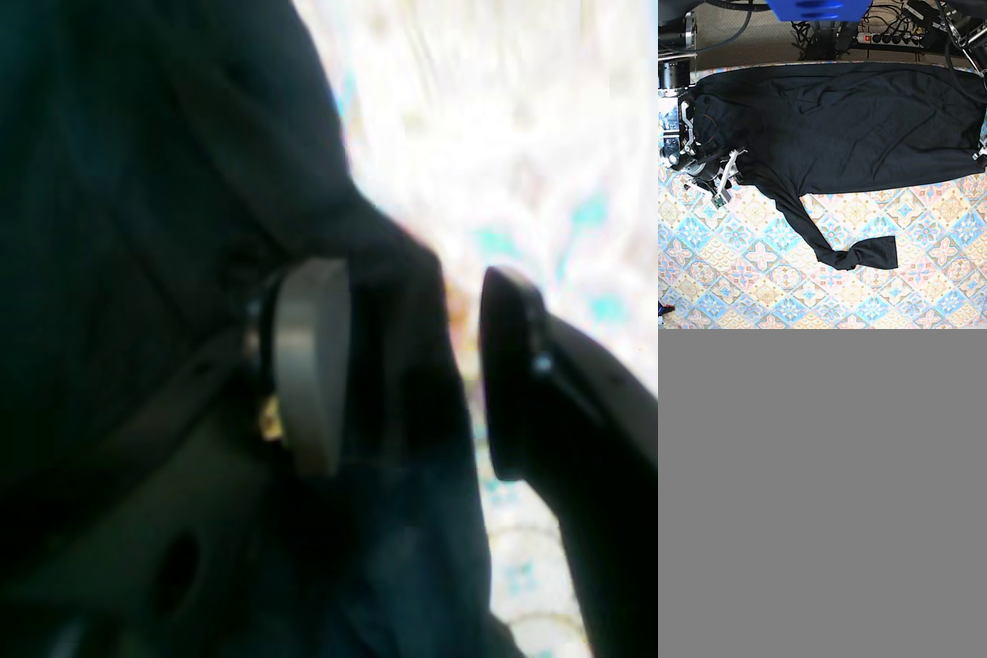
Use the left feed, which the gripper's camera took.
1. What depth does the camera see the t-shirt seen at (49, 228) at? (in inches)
5.9 inches
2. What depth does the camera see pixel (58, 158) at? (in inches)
5.8 inches
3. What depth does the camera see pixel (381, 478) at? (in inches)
5.2 inches
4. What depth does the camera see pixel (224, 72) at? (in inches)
5.5 inches
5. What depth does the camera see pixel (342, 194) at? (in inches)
5.3 inches
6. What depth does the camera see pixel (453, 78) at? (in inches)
5.8 inches
